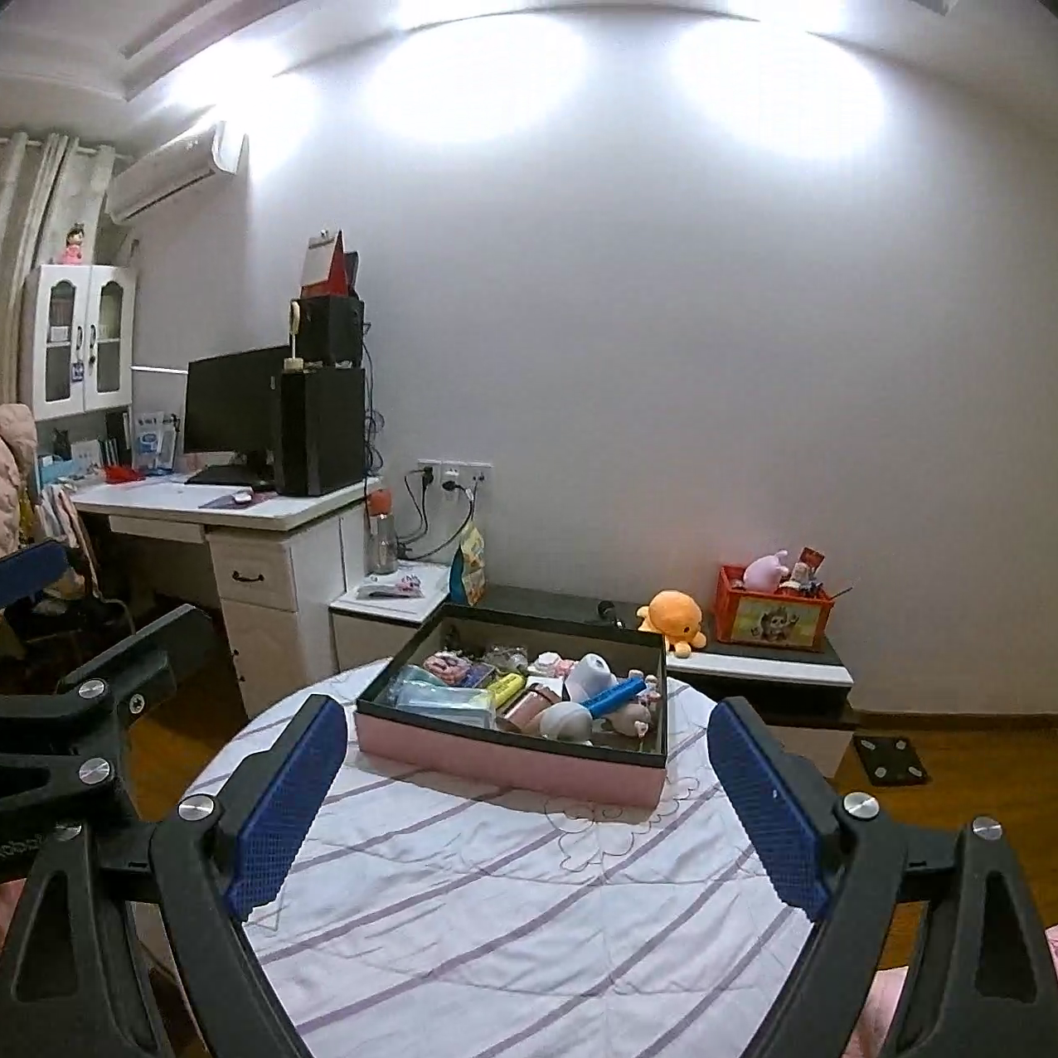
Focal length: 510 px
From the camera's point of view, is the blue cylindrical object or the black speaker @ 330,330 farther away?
the black speaker

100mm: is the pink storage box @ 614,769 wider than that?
yes

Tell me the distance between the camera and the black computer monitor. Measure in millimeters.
~1466mm

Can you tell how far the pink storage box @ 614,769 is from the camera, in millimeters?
~384mm

